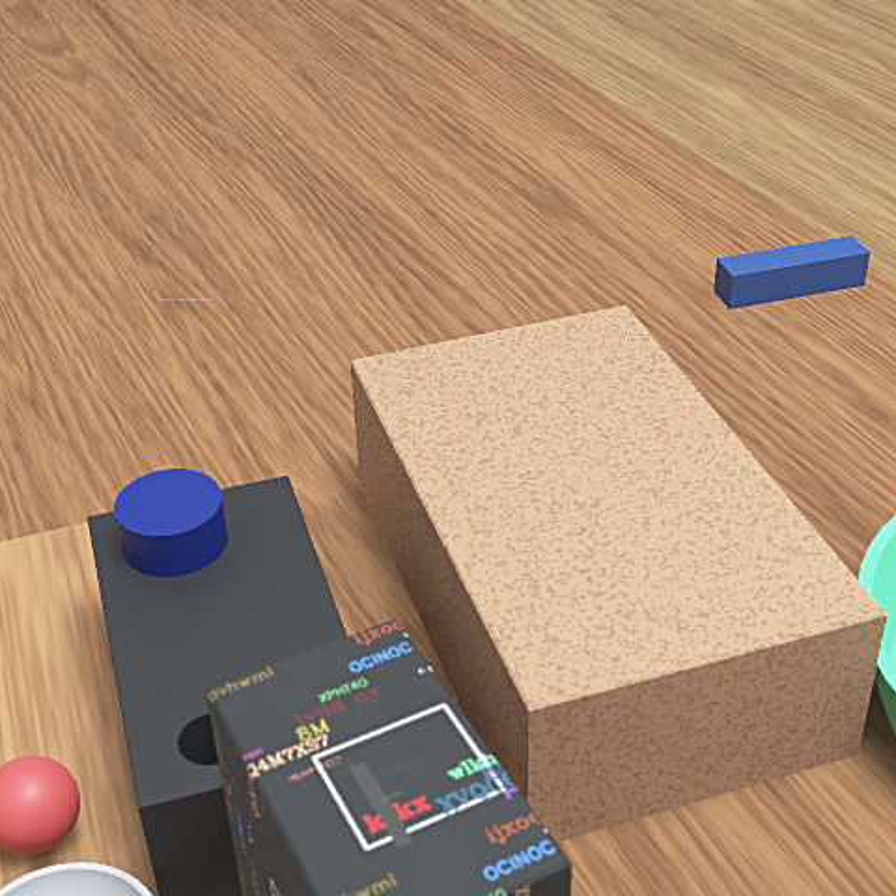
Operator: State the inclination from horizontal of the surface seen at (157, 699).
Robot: 0 degrees
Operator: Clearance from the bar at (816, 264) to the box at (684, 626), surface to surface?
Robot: 0.10 m
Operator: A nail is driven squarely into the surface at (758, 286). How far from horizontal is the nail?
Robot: 0 degrees
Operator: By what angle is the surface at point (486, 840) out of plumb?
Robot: 90 degrees
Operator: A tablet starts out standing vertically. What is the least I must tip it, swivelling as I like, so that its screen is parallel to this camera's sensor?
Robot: 37 degrees
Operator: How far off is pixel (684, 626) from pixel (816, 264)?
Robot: 0.28 m
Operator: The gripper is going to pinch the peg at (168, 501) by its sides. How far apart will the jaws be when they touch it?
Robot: 0.03 m
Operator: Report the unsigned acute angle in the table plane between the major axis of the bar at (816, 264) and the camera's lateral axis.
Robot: 16 degrees
